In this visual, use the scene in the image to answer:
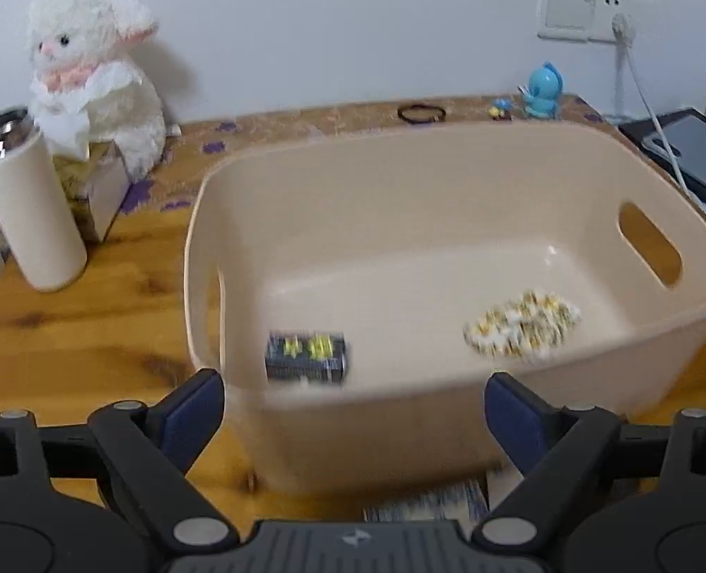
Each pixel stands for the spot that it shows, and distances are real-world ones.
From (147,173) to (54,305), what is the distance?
0.201 m

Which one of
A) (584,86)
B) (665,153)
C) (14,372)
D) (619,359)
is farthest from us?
(584,86)

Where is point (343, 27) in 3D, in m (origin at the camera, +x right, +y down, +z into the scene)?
(-0.012, -0.314, 0.583)

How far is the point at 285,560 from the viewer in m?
0.057

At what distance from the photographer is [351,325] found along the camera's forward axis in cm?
37.2

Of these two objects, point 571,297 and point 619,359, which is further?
point 571,297

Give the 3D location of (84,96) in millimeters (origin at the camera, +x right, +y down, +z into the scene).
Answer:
(-266, -183, 444)

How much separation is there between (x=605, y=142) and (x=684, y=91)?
22.85 inches

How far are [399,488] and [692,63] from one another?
2.721 feet

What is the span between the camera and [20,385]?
33.3cm

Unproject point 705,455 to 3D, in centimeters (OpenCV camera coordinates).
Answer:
(6.7, 3.4, 8.1)

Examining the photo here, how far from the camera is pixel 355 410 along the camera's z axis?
0.659 feet

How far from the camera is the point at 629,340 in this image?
207 mm

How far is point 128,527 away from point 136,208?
487 mm

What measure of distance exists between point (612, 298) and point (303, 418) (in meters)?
0.274

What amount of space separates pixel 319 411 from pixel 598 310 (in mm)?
265

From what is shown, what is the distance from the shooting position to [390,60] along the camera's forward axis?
623 mm

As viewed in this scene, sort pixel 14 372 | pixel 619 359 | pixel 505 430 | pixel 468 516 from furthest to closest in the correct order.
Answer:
pixel 14 372, pixel 468 516, pixel 619 359, pixel 505 430

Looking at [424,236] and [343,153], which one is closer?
[343,153]

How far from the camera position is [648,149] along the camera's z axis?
643 millimetres

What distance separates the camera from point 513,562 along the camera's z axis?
55mm

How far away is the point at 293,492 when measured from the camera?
27.3 centimetres

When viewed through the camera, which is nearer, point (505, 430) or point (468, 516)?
point (505, 430)
